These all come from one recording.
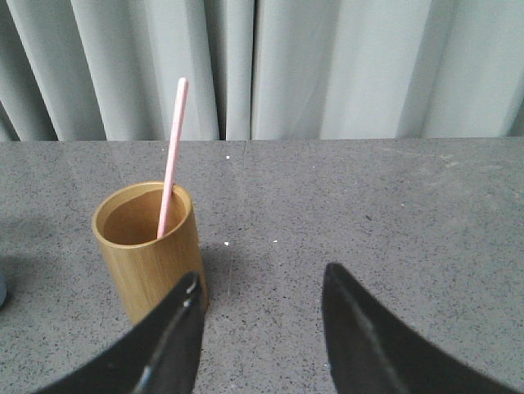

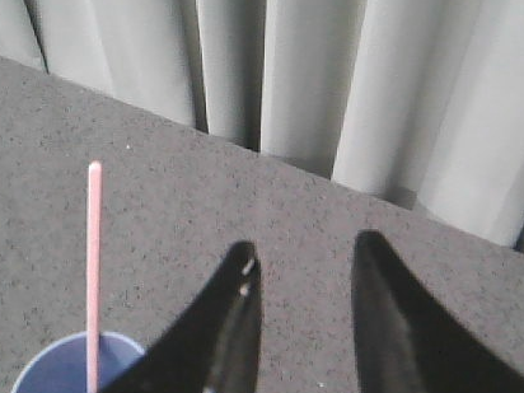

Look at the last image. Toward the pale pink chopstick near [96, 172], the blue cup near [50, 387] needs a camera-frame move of 34 millimetres right, 127 millimetres up and 23 millimetres back.
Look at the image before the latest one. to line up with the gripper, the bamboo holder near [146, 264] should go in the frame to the right.
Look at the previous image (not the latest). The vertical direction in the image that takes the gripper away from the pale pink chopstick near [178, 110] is down.
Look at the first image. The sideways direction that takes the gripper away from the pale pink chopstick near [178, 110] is right.
